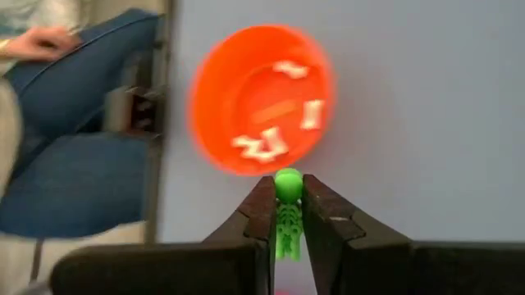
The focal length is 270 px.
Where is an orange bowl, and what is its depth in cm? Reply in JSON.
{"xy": [262, 97], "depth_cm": 24.7}
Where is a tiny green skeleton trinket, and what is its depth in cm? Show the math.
Position in the image: (286, 211)
Endpoints: (288, 168), (290, 258)
Size in pixels = √((290 − 288)² + (258 − 168)²) = 90 px
Actual size ≈ 3.3 cm
Depth = focal length × actual size ÷ size in pixels = 270 × 3.3 ÷ 90 = 9.9 cm
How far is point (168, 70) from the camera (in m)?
0.301
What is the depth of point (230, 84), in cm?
25.2
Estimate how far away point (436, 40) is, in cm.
19.8
